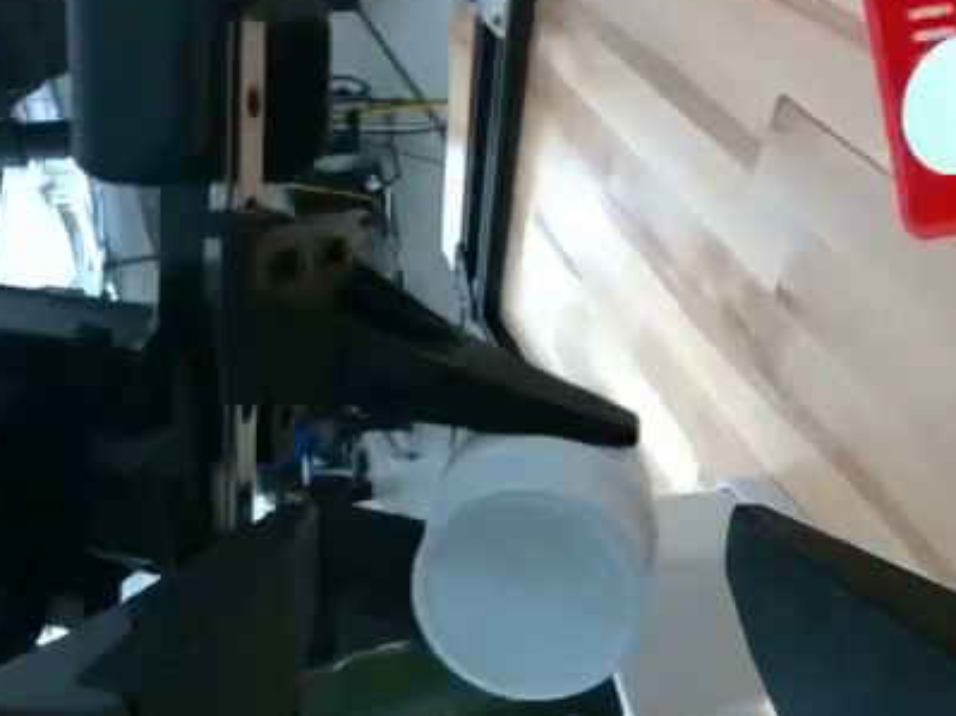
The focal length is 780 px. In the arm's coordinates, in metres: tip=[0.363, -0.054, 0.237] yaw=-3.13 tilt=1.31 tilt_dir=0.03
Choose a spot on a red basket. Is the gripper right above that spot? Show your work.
Red basket: pixel (930, 1)
Where the gripper would land: (568, 532)
Error right in the image: about -0.133 m, ignoring height (the point only appears right of the landing spot because of the viewpoint)
Error up in the image: about 0.089 m
Image right, in the arm's axes = (cos(yaw), sin(yaw)) = (cos(-3.13), sin(-3.13)) = (-1.000, -0.012)
Image up, in the arm's axes = (-sin(yaw), cos(yaw)) = (0.012, -1.000)
Move = error right * image right + error up * image up = -0.133 * (-1.000, -0.012) + 0.089 * (0.012, -1.000) = (0.134, -0.087) m
Target = tip + move = (0.363, -0.054) + (0.134, -0.087) = (0.497, -0.141) m
Distance to move = sqrt(0.134^2 + (-0.087)^2) = 0.160 m
Lined up (within 0.02 m)? 0.160 >= 0.02, so no
